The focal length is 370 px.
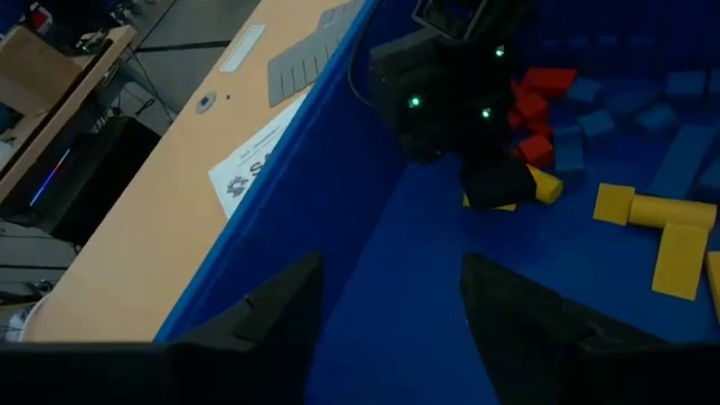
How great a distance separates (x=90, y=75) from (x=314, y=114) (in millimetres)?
1989

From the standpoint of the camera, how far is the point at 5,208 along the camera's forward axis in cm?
173.6

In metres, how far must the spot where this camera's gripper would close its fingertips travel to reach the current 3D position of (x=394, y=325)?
0.355

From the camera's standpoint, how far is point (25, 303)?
5.884 ft

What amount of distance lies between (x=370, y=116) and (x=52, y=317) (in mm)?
897

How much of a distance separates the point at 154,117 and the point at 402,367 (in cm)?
238.1

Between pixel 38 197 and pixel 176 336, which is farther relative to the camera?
pixel 38 197

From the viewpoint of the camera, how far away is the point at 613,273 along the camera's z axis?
359 millimetres

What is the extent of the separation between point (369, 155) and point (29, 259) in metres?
2.823

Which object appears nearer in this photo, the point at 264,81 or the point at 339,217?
the point at 339,217

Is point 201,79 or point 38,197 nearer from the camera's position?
point 38,197

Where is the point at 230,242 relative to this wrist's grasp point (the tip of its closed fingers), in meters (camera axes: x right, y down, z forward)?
(-0.138, 0.017, 0.240)

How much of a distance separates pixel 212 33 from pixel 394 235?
3.406 m

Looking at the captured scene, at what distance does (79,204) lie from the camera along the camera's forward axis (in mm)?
1487

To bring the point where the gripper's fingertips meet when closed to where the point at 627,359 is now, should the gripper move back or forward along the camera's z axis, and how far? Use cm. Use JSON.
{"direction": "back", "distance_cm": 6.0}

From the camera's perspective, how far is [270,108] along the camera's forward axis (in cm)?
82.5

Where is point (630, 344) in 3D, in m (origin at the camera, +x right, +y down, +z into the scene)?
(0.043, 0.022, 0.058)

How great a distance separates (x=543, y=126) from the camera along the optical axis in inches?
17.57

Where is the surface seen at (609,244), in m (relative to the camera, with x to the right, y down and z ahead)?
(0.255, 0.041, 0.373)

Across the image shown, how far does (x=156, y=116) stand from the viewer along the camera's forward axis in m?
2.257

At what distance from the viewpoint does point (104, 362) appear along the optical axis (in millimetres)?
34

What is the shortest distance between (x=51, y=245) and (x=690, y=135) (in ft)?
9.639

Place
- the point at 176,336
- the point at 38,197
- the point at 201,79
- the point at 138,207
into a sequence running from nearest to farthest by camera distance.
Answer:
the point at 176,336 < the point at 138,207 < the point at 38,197 < the point at 201,79

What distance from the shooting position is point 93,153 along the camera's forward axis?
1.628 meters

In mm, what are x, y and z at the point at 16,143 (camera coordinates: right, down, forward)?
(-1699, -304, 1767)

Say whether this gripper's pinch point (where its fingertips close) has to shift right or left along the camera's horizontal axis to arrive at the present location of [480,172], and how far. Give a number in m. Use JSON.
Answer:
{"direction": "right", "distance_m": 0.103}

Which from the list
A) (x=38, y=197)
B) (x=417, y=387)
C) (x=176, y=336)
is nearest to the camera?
(x=176, y=336)
